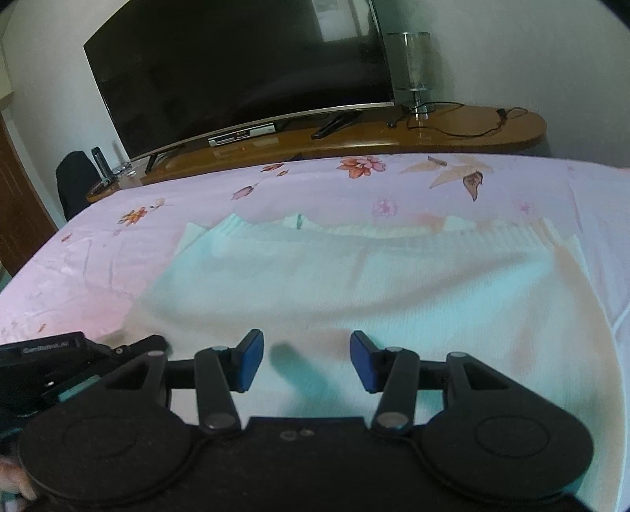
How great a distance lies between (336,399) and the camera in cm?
15.5

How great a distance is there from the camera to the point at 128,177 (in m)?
1.135

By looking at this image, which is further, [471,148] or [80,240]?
[471,148]

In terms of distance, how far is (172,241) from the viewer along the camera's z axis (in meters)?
0.347

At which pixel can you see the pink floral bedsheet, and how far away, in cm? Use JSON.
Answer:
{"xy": [98, 268], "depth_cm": 35.2}

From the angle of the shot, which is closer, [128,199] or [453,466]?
[453,466]

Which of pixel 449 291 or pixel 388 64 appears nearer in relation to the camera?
pixel 449 291

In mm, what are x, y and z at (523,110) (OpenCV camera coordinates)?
(725, -532, 687)

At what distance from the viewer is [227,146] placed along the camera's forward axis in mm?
963

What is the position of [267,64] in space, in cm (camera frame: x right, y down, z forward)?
(-12.4, -60.2, 70.9)

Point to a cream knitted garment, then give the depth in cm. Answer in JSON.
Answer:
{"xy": [373, 292], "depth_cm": 20.9}

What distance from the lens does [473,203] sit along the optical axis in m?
0.265

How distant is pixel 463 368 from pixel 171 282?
270mm

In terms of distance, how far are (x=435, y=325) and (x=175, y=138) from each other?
1156 millimetres

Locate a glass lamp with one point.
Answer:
(412, 66)

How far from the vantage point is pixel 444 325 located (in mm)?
172

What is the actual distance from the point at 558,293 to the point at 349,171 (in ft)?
0.951

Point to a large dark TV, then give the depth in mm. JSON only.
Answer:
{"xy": [244, 66], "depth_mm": 728}

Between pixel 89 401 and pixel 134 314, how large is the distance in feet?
0.763

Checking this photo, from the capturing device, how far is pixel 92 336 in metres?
0.245

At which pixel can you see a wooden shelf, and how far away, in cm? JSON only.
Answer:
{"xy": [474, 123], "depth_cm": 65.0}

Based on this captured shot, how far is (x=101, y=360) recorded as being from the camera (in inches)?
6.05

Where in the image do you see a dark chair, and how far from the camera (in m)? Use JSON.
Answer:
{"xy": [75, 180], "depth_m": 1.621}
